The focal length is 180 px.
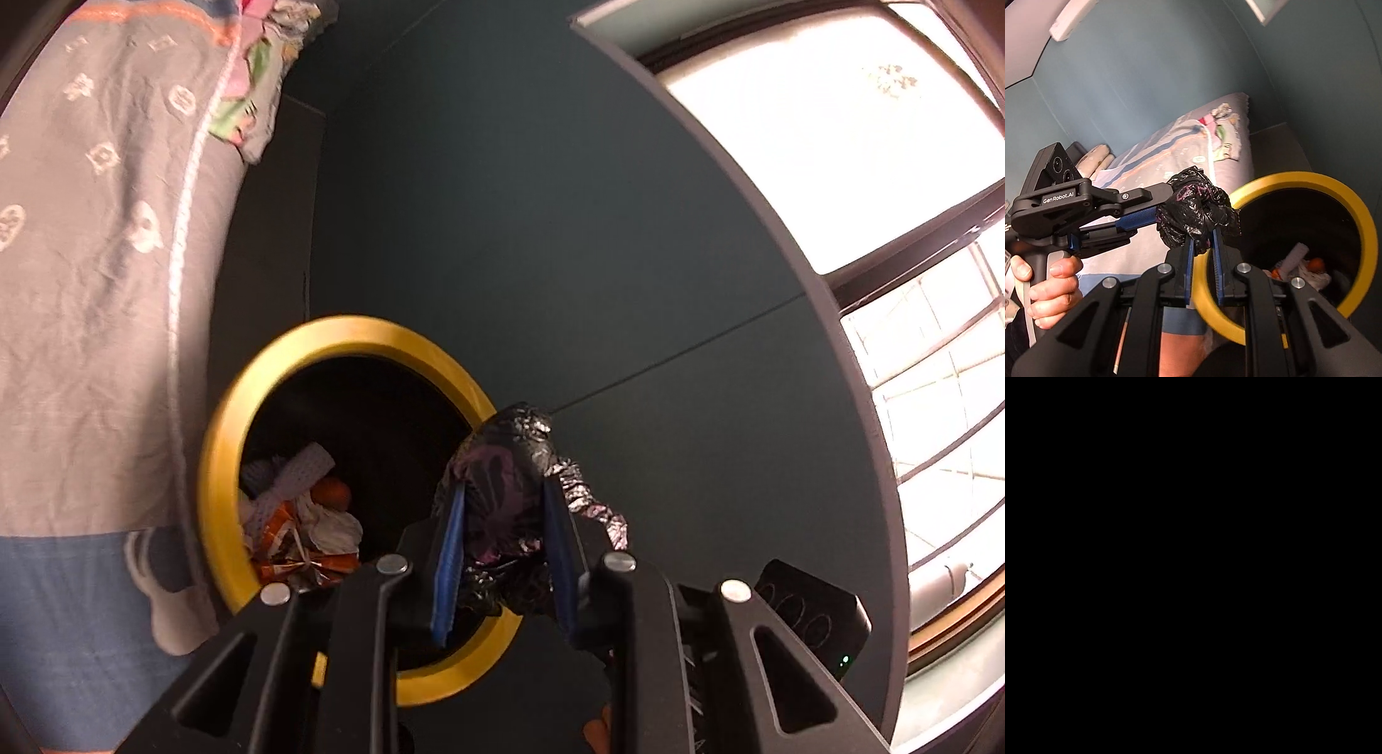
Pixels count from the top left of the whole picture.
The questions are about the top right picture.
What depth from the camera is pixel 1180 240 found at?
134mm

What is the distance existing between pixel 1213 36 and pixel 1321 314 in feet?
5.753

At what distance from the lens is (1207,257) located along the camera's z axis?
0.273m

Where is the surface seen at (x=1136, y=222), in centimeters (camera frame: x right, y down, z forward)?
(-5.3, 3.2, 15.7)

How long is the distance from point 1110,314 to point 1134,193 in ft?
0.320

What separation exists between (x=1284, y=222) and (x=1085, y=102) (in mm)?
2491

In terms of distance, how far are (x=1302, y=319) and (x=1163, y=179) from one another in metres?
0.699

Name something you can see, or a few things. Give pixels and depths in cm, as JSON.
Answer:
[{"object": "bag", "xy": [1193, 215], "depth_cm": 12.9}]

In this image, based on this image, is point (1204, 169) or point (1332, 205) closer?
point (1332, 205)

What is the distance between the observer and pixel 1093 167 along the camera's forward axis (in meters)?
1.883

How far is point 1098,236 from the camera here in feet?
0.550

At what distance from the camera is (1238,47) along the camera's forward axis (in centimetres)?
115.1

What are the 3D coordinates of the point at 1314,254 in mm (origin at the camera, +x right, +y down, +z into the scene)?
(278, 155, 325)

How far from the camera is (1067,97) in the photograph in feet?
5.854

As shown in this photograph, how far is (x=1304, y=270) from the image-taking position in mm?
332

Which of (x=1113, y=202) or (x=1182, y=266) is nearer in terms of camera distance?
(x=1182, y=266)

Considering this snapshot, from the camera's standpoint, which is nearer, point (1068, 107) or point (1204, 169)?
point (1204, 169)

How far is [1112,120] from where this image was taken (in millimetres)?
1946
